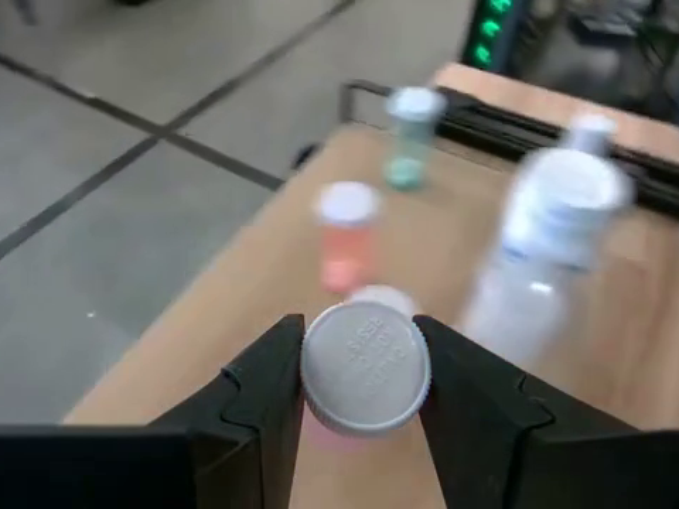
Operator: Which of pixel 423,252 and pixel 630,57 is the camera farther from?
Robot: Pixel 630,57
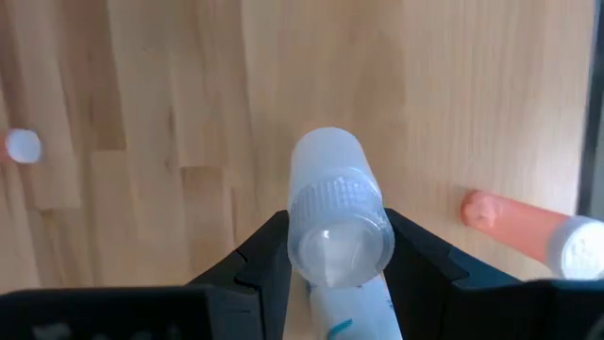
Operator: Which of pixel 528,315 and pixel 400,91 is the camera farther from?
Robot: Pixel 400,91
